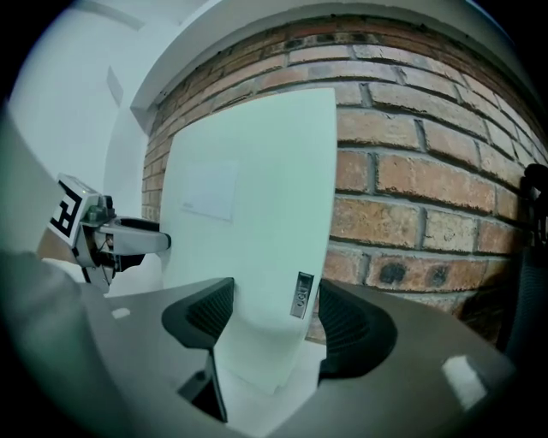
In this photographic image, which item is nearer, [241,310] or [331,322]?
[331,322]

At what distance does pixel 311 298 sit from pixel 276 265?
3.2 cm

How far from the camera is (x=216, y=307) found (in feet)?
0.214

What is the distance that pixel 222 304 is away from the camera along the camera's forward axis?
0.072 meters

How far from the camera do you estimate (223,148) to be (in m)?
0.103

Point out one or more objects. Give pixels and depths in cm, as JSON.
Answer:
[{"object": "slab", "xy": [247, 197], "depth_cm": 9.4}]

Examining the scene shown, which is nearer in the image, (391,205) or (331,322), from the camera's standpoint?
(331,322)

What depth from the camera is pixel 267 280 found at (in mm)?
86

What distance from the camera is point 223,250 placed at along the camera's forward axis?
0.101 m

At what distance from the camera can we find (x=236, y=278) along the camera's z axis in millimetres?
96

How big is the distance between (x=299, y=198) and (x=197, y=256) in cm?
10.8

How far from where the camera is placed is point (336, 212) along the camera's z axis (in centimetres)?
14.4

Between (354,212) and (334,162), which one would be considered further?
(354,212)

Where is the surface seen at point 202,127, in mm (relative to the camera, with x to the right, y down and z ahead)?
(-81, -97, 113)

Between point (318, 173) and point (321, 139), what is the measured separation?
0.081 ft

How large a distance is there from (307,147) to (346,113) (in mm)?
122

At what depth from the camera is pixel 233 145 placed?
0.325 ft

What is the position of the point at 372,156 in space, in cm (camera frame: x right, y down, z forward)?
(11.1, -7.1, 12.2)
